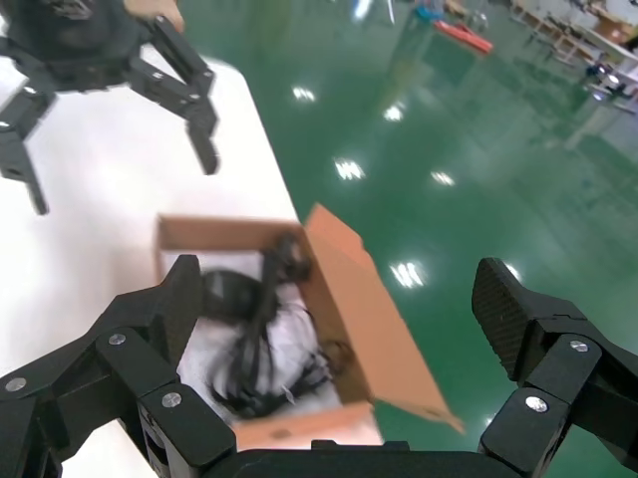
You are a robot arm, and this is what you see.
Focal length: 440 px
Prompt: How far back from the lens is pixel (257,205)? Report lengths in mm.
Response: approx. 607 mm

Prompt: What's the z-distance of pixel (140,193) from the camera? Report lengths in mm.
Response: approx. 551 mm

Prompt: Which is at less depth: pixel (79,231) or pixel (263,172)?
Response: pixel (79,231)

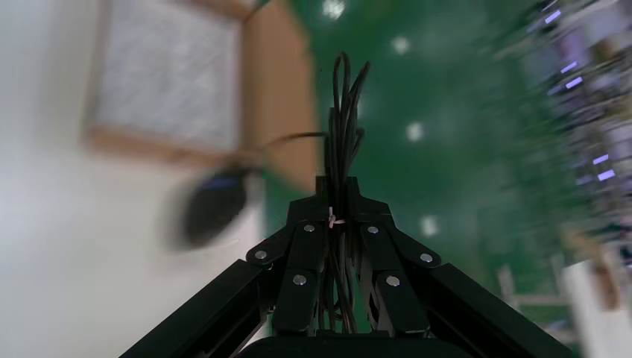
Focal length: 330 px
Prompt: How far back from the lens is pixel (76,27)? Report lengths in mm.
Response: approx. 357 mm

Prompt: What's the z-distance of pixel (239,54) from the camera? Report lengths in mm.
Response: approx. 470 mm

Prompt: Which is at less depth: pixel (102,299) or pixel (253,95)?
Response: pixel (102,299)

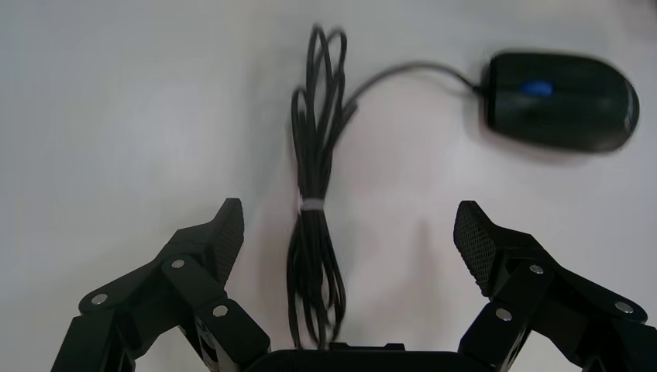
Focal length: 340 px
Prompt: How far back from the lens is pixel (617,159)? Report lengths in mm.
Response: approx. 251 mm

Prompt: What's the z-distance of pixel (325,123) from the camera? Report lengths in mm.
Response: approx. 193 mm

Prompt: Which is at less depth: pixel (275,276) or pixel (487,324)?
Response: pixel (487,324)

